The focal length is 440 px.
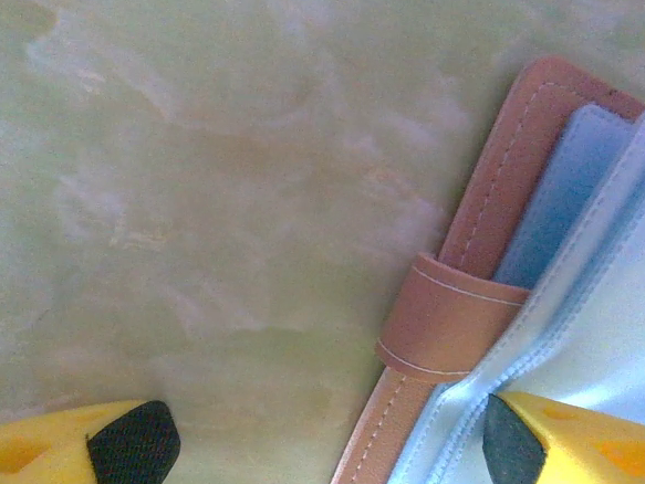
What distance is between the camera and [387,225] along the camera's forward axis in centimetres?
8.0

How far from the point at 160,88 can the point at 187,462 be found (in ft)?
0.233

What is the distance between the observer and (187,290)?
7.8 centimetres

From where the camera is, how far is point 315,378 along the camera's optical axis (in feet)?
0.280

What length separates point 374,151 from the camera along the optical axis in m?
0.077

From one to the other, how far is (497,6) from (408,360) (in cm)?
6.3

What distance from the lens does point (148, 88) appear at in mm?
69

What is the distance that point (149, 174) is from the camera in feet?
0.237

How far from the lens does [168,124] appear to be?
7.1cm

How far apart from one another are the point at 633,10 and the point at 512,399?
0.243ft

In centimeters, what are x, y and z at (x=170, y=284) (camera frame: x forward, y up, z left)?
(7.7, -0.8, 2.7)

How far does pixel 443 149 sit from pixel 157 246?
53 mm

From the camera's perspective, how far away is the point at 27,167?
0.227 ft

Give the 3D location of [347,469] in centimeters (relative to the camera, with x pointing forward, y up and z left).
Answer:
(8.9, -4.7, -0.5)

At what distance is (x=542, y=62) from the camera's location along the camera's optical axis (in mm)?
76

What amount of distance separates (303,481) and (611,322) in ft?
0.225

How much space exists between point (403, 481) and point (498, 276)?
47 mm

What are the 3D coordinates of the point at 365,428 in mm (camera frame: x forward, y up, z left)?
(86, -37, -9)
